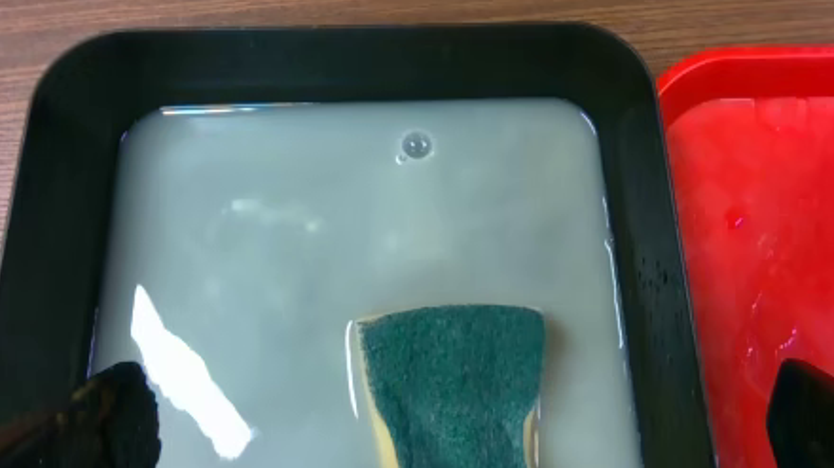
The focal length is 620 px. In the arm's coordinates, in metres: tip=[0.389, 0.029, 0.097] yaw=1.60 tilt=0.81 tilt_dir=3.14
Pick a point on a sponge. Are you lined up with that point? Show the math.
Sponge: pixel (452, 357)
Going straight down, the gripper lands at: (450, 399)
Offset right in the image ≈ 0.000 m
Offset up in the image ≈ 0.011 m
Image right, in the arm's axes = (cos(yaw), sin(yaw)) = (cos(1.60), sin(1.60)) = (-0.029, 1.000)
Image up, in the arm's axes = (-sin(yaw), cos(yaw)) = (-1.000, -0.029)
Move = offset right * image right + offset up * image up = 0.000 * (-0.029, 1.000) + 0.011 * (-1.000, -0.029) = (-0.011, 0.000) m
Target = tip + move = (0.389, 0.029) + (-0.011, 0.000) = (0.378, 0.029) m
Distance to move = sqrt((-0.011)^2 + 0.000^2) = 0.011 m
Lined up (within 0.02 m)? 0.011 < 0.02, so yes
